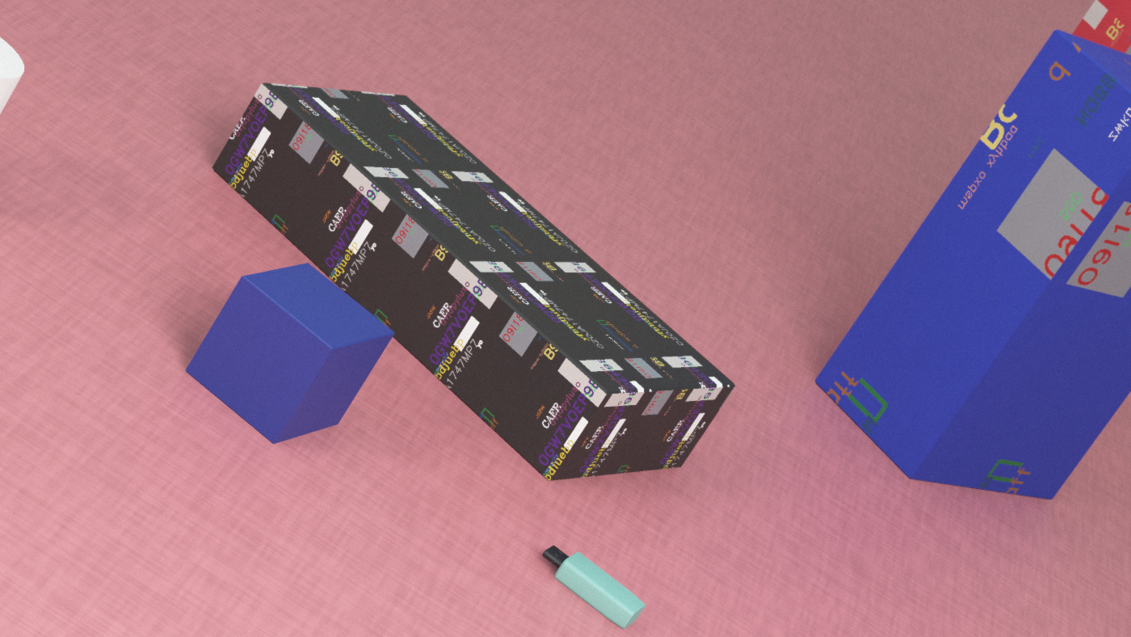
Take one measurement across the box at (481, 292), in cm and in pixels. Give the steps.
Physical span ≈ 19.3 cm
Edges: (255, 93), (680, 466)
Apparent span = √((680 − 255)² + (466 − 93)²) = 565 px
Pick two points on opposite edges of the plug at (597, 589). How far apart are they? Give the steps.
Physical span ≈ 3.5 cm
Edges: (547, 550), (637, 619)
Apparent span = √((637 − 547)² + (619 − 550)²) = 113 px
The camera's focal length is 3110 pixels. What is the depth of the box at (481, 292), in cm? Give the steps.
Depth = focal length × physical span / apparent span = 3110 × 19.3 / 565 = 106.2 cm
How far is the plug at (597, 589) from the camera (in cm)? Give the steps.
Depth = focal length × physical span / apparent span = 3110 × 3.5 / 113 = 96.3 cm
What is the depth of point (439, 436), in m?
0.98
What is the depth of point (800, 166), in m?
1.49
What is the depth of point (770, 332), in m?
1.25
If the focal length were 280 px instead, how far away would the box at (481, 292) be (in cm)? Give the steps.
Depth = focal length × physical span / apparent span = 280 × 19.3 / 565 = 9.6 cm
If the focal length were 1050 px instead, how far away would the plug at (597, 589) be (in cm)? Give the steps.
Depth = focal length × physical span / apparent span = 1050 × 3.5 / 113 = 32.5 cm
